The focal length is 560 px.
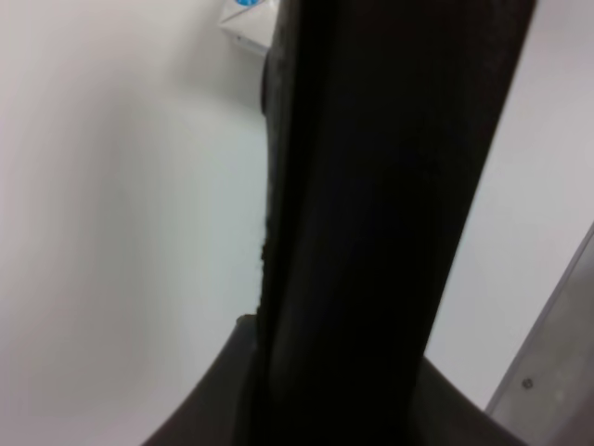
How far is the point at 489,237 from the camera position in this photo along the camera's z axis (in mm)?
317

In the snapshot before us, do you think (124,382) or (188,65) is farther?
(124,382)

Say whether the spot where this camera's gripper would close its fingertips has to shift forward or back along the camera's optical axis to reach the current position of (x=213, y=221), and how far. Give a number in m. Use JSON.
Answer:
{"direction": "forward", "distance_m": 0.188}

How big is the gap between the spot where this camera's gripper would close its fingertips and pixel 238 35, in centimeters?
15.4

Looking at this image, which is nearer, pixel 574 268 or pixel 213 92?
pixel 213 92

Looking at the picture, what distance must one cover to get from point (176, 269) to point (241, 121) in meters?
0.089

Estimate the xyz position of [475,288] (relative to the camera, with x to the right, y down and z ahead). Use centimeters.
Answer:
(10.0, 3.6, 32.4)

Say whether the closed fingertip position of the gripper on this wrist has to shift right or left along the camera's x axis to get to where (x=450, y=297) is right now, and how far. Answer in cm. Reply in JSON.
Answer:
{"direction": "right", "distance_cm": 8.2}

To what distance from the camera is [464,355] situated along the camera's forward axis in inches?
13.11

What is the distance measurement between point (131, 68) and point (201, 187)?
6.9 cm

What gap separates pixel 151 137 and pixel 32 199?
2.83 inches

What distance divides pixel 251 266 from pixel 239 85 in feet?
0.319

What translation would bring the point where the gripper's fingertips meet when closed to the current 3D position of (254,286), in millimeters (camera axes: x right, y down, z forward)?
(-29, 7, 198)

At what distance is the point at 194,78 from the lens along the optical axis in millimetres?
291

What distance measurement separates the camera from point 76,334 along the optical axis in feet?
1.050

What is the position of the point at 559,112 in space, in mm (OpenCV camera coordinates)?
(137, -59, 303)

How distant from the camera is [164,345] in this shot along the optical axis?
324 mm

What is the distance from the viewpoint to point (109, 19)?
0.283 m

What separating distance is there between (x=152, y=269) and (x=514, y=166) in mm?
205

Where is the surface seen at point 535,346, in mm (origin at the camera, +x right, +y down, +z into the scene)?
(174, 90, 421)

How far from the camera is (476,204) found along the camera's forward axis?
0.313m

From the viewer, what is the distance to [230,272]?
0.315 m

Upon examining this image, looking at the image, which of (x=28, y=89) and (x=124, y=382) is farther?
(x=124, y=382)

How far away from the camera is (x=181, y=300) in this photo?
31.8 cm

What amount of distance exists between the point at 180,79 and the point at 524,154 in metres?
0.186
